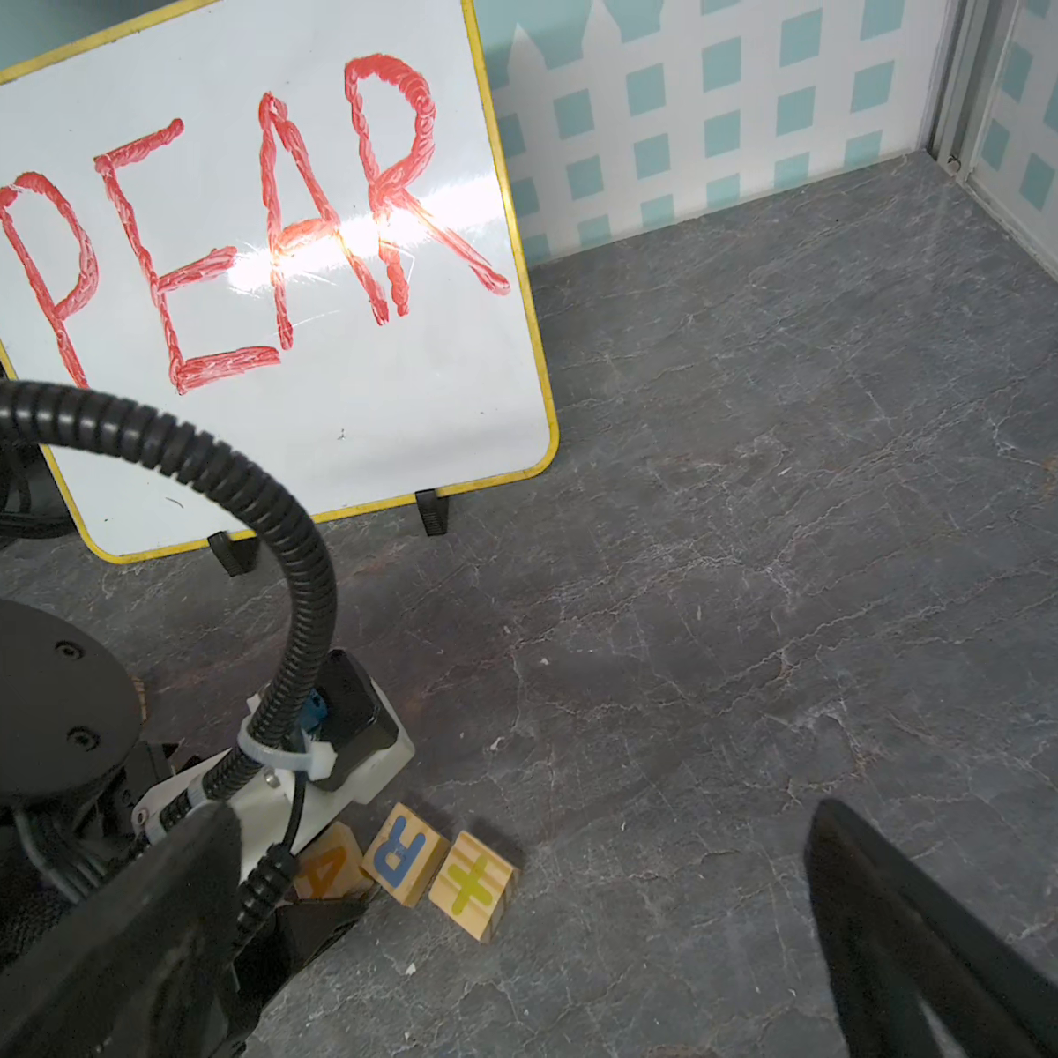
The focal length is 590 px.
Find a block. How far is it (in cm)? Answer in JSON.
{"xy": [476, 879], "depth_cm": 26.3}
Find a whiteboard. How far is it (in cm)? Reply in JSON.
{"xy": [88, 160], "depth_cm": 34.9}
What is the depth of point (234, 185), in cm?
34.5
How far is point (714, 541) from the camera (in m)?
0.343
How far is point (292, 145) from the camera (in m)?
0.336
